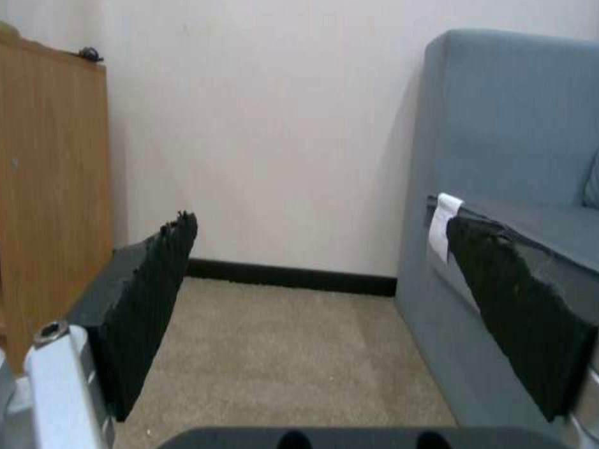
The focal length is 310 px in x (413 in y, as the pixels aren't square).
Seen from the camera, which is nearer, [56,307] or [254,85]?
[56,307]

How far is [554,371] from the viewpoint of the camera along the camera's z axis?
0.270 feet

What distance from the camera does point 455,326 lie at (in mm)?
583

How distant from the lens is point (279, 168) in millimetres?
912

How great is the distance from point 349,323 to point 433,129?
1.419 ft

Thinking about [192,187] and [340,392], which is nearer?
[340,392]

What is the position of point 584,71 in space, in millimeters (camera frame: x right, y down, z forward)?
(657, -266, 718)

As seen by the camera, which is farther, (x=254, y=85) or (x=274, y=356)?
(x=254, y=85)

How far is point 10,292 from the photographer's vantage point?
536 millimetres

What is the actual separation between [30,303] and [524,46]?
3.691 feet

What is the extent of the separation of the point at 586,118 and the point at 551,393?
2.978 ft

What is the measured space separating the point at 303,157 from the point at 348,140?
0.446 ft

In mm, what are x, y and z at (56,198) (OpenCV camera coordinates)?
(-496, -40, 628)

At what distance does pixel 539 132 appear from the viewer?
73.3 cm

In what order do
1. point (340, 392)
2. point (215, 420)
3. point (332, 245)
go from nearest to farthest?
point (215, 420) → point (340, 392) → point (332, 245)

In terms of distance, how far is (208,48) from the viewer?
2.811ft

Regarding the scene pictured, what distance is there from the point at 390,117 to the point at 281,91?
31.5cm

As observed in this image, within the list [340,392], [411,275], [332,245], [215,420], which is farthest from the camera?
[332,245]

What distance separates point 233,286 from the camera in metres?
0.929

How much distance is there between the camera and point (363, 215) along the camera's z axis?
37.03 inches

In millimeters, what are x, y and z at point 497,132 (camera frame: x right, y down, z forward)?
(472, -165, 739)

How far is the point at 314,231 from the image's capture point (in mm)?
945

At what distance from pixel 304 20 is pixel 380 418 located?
0.755 meters
